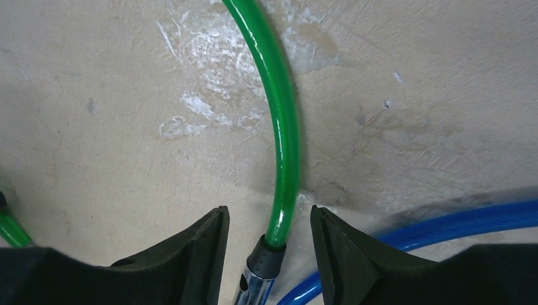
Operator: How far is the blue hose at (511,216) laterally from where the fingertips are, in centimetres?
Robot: About 11.5 cm to the right, I think.
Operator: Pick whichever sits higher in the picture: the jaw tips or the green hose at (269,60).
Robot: In the picture, the green hose at (269,60) appears higher than the jaw tips.
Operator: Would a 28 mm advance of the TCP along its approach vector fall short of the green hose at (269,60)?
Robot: yes
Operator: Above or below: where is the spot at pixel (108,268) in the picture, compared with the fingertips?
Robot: The spot at pixel (108,268) appears below the fingertips in the picture.
